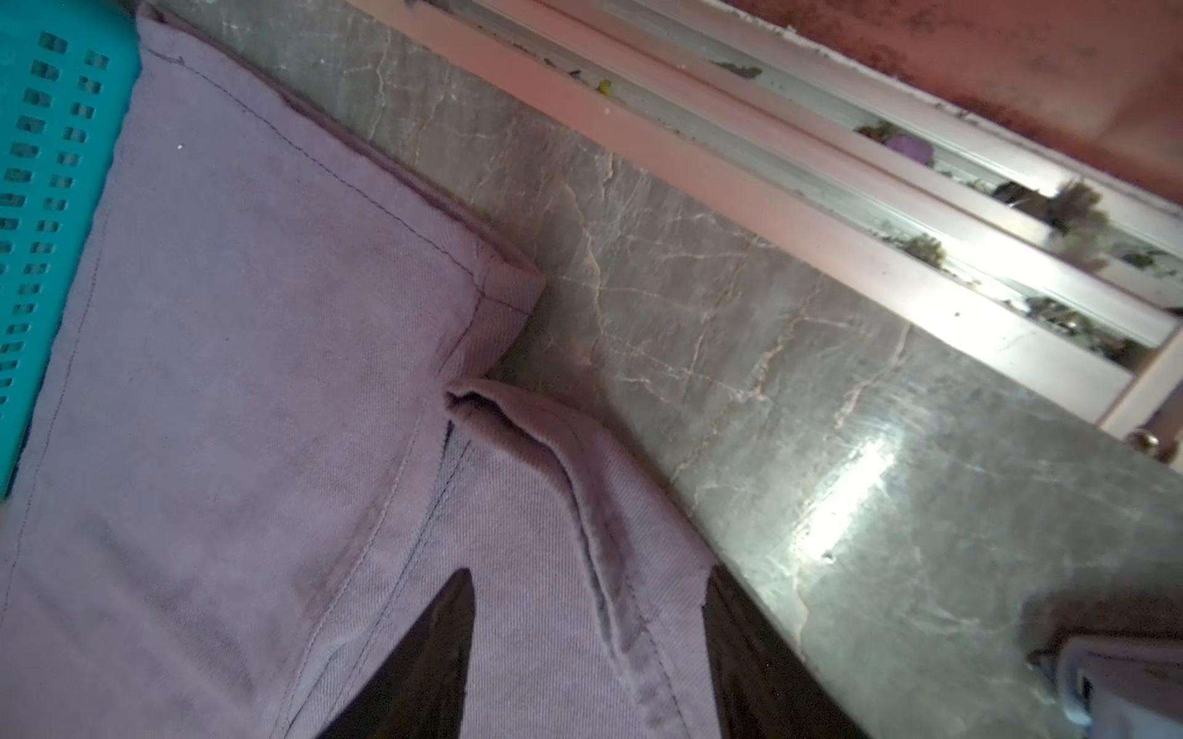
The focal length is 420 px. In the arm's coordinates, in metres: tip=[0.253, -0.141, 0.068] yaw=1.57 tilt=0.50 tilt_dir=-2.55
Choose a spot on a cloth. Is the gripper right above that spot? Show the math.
Cloth: pixel (273, 460)
Spot straight below the gripper: (623, 506)
Offset right in the picture ~ -0.162 m
Offset up in the picture ~ 0.001 m
Picture right, in the arm's axes = (cos(yaw), sin(yaw)) = (cos(1.57), sin(1.57)) = (0.001, 1.000)
Picture up, in the arm's axes = (-sin(yaw), cos(yaw)) = (-1.000, 0.001)
Move = offset right * picture right + offset up * picture up = -0.162 * (0.001, 1.000) + 0.001 * (-1.000, 0.001) = (-0.001, -0.162) m
Target = tip + move = (0.253, -0.141) + (-0.001, -0.162) = (0.252, -0.303) m
Distance to move = sqrt((-0.001)**2 + (-0.162)**2) = 0.162 m
Lined up (within 0.02 m)? 0.162 >= 0.02, so no
